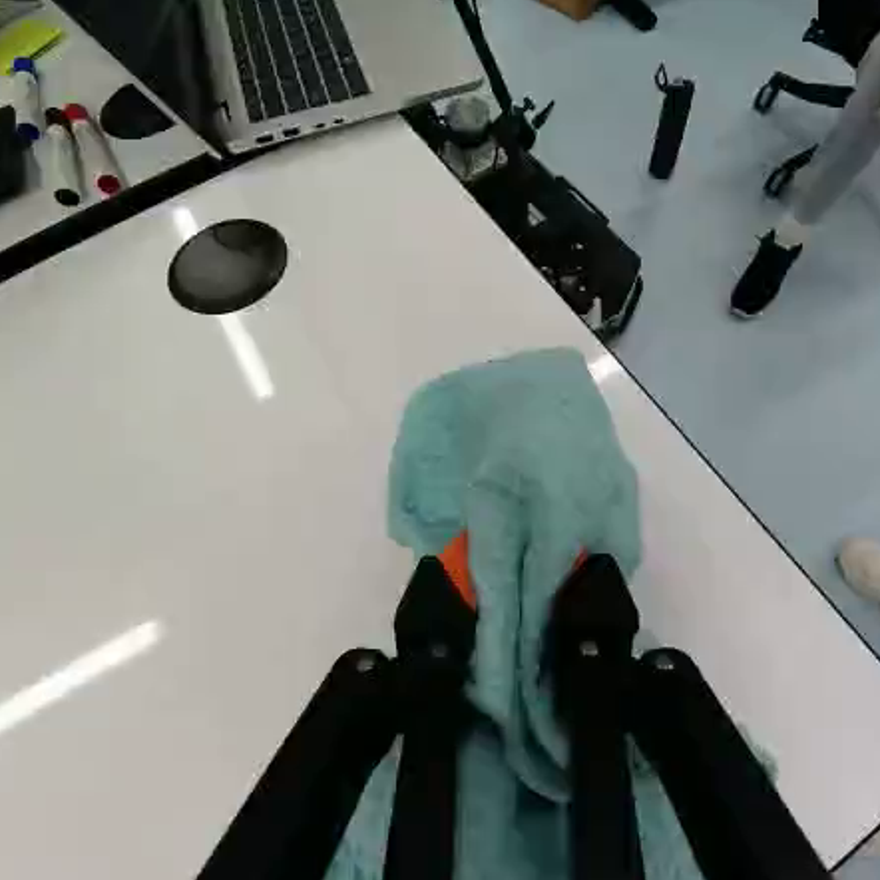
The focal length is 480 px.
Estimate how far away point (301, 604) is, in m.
0.269
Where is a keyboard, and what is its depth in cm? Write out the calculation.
Location: (289, 42)
Opposite edges: (234, 45), (341, 21)
Size in the image = √((341 - 234)² + (45 - 21)²) = 110 px
True size ≈ 10.0 cm
Depth = focal length × true size / size in the image = 480 × 10.0 / 110 = 43.6 cm
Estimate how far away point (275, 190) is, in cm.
38.6
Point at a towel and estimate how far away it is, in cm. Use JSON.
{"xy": [512, 460], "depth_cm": 14.0}
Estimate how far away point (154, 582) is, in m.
0.276
